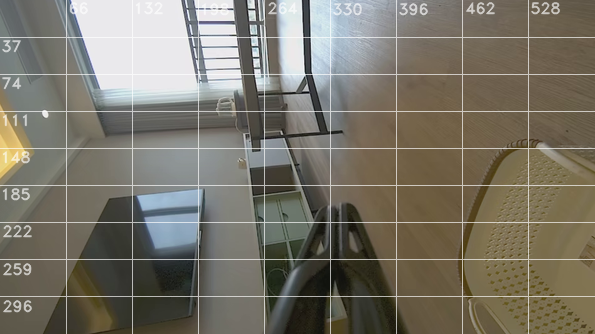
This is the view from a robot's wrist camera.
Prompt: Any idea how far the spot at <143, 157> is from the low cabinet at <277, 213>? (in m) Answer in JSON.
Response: {"value_m": 2.03}

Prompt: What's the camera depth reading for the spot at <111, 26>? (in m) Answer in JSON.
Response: {"value_m": 3.61}

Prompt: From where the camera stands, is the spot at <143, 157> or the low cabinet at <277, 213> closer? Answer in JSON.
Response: {"value": "low cabinet at <277, 213>"}

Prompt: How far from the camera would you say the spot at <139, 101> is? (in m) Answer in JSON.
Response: {"value_m": 3.73}

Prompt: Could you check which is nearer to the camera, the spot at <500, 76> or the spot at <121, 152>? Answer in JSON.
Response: {"value": "spot at <500, 76>"}

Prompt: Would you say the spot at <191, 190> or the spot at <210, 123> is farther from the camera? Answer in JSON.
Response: {"value": "spot at <210, 123>"}

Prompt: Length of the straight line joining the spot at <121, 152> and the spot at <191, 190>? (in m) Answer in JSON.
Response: {"value_m": 1.17}

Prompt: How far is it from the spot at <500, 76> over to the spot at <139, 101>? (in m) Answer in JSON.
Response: {"value_m": 3.87}

